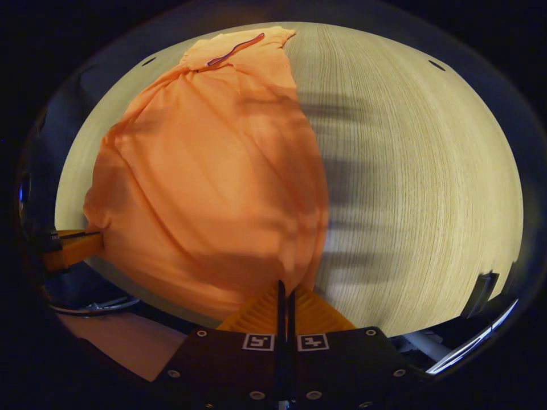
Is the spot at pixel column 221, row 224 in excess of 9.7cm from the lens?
yes

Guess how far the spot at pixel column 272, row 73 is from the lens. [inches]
6.8in

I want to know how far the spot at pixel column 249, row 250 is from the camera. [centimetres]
14.7cm

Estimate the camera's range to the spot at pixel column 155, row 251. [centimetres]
15.8cm

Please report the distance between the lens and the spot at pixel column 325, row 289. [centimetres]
13.7cm

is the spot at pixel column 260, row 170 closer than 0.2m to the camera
yes

